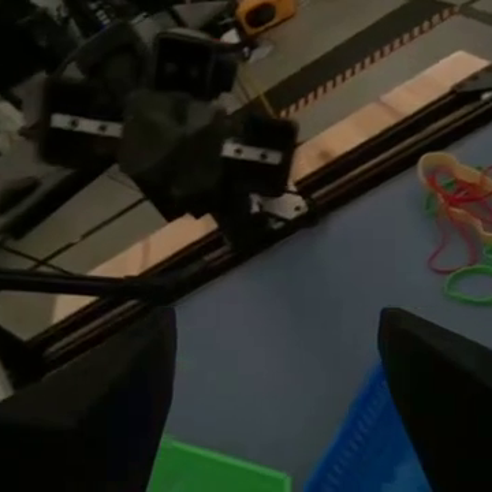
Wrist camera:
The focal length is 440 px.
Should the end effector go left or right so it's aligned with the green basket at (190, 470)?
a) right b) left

b

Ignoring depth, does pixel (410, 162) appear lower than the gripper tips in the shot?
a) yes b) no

b

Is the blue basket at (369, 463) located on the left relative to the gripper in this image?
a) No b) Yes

a

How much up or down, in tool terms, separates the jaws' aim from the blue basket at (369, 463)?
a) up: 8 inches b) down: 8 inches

b

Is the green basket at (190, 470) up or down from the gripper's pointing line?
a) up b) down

b

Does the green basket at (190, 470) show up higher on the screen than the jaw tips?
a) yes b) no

b

